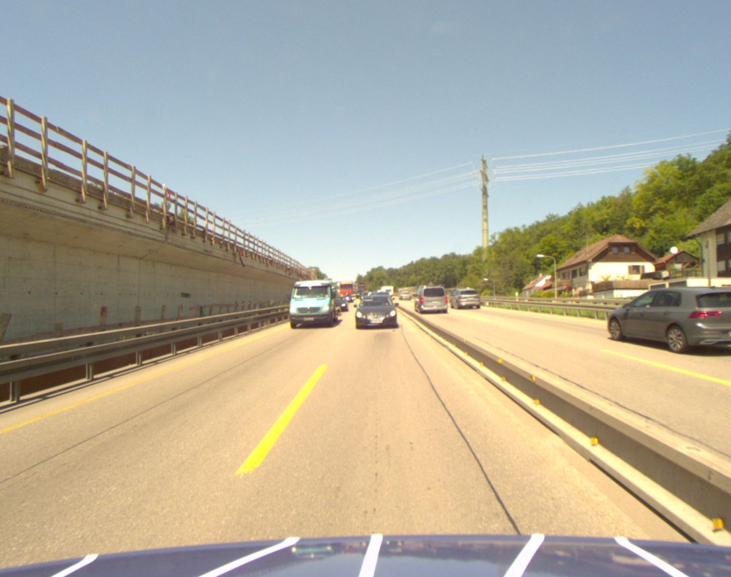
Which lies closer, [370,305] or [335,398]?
[335,398]

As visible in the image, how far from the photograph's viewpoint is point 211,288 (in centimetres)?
2754

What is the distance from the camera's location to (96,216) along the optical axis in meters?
14.3

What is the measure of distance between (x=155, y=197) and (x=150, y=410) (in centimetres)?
1251

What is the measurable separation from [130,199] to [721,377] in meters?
16.7

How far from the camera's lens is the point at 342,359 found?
39.3ft

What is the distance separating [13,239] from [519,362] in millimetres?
12881

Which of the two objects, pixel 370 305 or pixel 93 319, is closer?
pixel 93 319

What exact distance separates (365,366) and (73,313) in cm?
998

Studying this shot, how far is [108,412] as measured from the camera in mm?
7317

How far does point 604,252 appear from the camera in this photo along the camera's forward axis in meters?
65.3

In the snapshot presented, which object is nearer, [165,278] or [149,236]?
[149,236]

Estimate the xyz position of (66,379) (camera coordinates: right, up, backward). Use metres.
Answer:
(-6.28, -1.93, -10.15)

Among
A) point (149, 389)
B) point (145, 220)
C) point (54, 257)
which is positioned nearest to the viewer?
point (149, 389)

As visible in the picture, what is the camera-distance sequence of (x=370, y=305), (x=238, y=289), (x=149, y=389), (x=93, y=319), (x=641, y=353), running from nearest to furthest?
(x=149, y=389)
(x=641, y=353)
(x=93, y=319)
(x=370, y=305)
(x=238, y=289)

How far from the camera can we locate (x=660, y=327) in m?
10.7

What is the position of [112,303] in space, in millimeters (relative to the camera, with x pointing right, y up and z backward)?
(-8912, -549, -17033)

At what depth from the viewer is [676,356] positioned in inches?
419

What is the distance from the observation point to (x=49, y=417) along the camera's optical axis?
7167 mm

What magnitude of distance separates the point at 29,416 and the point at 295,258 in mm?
46449

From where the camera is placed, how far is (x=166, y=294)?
21.4 metres

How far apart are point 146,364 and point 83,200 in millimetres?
4860

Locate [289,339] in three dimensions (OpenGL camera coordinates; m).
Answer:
(-2.82, -1.92, -17.73)
